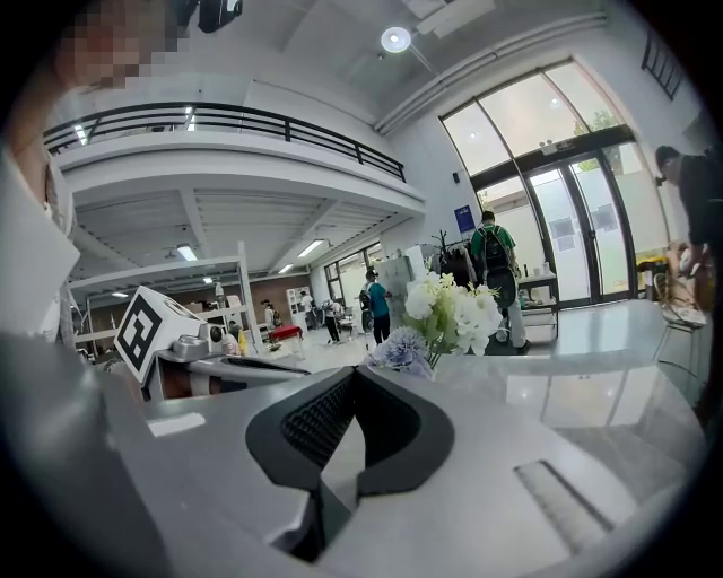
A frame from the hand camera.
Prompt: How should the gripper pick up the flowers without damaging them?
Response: Gently, by the stems, not the petals.

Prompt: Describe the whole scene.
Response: A wide fisheye view shows a bright, white indoor workspace with a railed upper level and tall glass doors and windows. A dark gripper is in the foreground, with white and purple flowers just beyond it and a white block with a black and white marker to the left. Several people are standing around the room, and one of them is close to the camera at the left edge.

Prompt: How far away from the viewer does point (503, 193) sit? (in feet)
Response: Somewhere near 7.6ft.

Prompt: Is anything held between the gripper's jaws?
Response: No, the jaws look empty.

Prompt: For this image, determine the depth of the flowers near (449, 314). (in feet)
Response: 0.6ft, roughly.

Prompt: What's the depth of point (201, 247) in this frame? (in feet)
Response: 8.0ft or so.

